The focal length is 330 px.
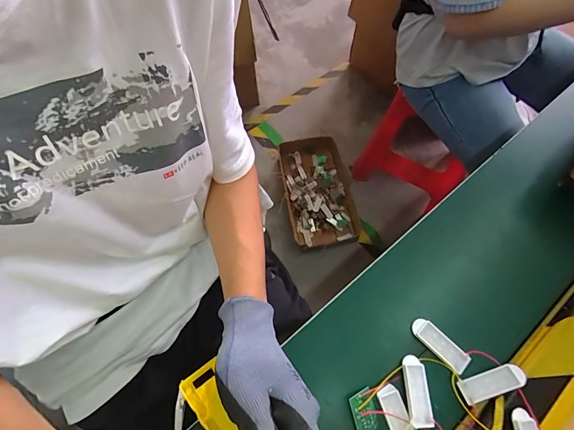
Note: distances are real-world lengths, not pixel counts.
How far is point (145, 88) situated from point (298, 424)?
0.27 m

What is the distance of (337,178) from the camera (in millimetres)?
1264

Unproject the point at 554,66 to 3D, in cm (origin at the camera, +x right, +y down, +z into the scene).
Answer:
(63.2, -35.2, 76.4)

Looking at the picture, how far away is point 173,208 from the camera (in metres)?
0.34

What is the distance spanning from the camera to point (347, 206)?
3.933 ft

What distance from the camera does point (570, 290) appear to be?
0.34m

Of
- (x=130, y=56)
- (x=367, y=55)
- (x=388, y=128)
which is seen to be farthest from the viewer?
(x=367, y=55)

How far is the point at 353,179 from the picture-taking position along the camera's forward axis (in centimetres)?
128.4

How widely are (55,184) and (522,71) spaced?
1.10 metres

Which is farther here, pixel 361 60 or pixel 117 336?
pixel 361 60

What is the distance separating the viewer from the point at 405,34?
0.77 metres

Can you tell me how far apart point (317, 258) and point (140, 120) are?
0.92m

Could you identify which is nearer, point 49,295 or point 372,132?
point 49,295

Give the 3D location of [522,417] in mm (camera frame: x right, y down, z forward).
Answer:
(202, 174, 279)

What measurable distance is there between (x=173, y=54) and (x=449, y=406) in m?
0.37

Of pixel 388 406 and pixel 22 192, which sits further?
pixel 388 406

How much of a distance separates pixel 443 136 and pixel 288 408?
0.75 metres

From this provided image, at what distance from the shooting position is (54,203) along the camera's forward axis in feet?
0.87

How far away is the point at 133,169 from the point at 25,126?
80 millimetres

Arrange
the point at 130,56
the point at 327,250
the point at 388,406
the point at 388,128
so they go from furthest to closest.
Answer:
the point at 327,250
the point at 388,128
the point at 388,406
the point at 130,56

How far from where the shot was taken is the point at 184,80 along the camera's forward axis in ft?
0.87

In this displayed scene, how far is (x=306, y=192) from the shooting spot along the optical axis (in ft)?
3.96

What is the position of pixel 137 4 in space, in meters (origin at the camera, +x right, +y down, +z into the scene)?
(-0.095, -0.135, 0.217)
